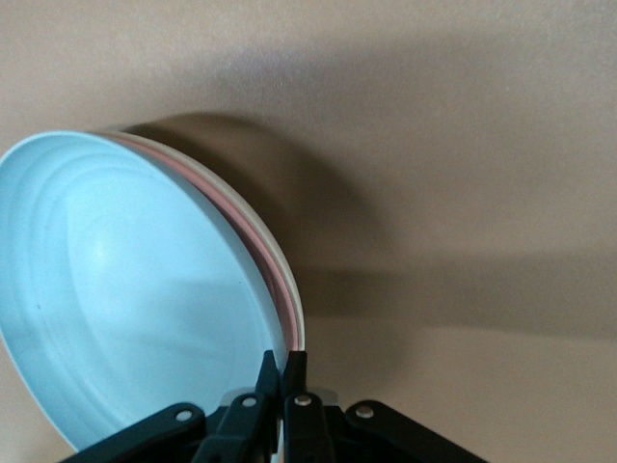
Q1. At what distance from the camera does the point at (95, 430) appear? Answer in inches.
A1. Around 8.7 inches.

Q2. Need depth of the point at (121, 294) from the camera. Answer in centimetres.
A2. Its depth is about 21.2 centimetres.

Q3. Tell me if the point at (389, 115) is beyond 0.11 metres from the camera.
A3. yes

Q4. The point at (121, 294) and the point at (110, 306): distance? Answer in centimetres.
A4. approx 1.4 centimetres

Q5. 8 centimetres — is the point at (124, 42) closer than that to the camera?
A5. no

